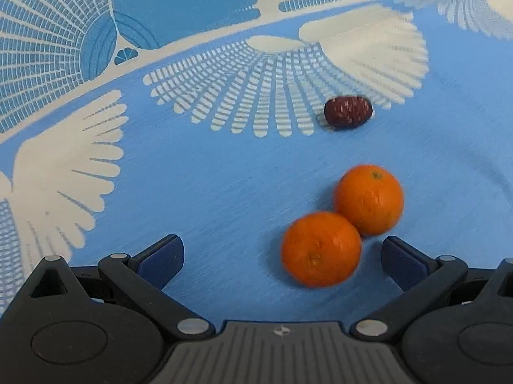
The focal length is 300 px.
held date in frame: Nope.
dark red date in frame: Yep.
